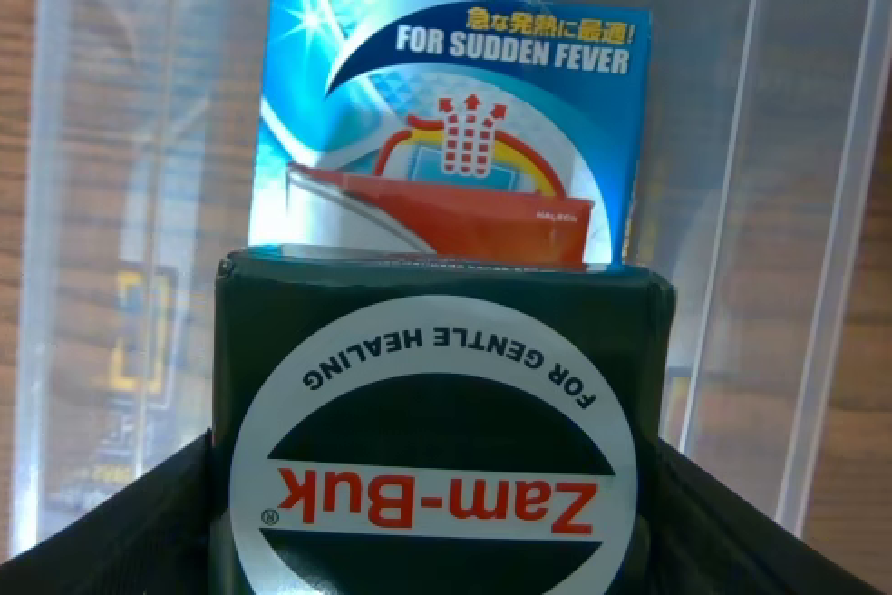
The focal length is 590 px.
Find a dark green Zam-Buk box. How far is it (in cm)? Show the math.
Location: (439, 385)
Edge pixels: (215, 419), (656, 429)
Size in the image = √((656 - 215)² + (429 - 419)²) = 441 px
Real size ≈ 6.0 cm
Depth = focal length · real size / size in the image = 590 · 6.0 / 441 = 8.0 cm
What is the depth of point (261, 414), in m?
0.077
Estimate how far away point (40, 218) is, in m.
0.195
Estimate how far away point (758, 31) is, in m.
0.187
